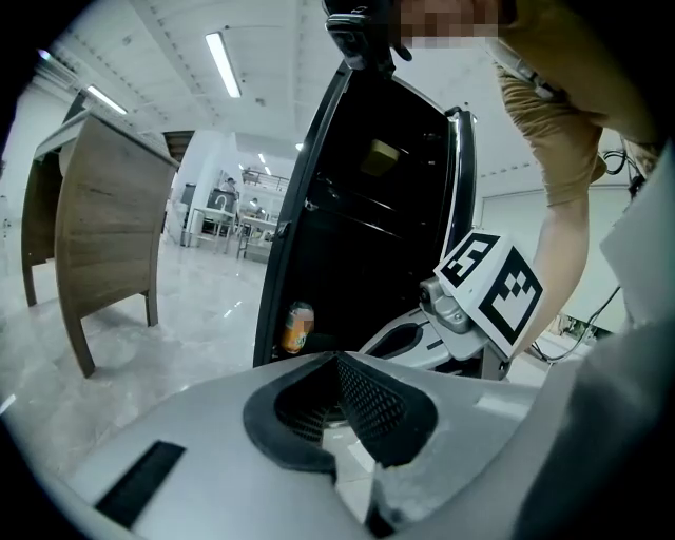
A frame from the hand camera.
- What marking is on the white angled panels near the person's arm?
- Black-and-white square marker patterns
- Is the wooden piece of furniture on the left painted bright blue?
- No, it is brown.
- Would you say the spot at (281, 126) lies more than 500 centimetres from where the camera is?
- Nope.
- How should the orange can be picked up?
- Grip it gently around its sides and keep it upright so it doesn't get dented or spill.
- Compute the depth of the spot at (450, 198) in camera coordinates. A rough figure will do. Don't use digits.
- Thirty-four centimetres.
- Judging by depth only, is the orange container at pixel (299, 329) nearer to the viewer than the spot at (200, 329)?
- Yep.
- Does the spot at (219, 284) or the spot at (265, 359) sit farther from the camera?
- The spot at (219, 284).
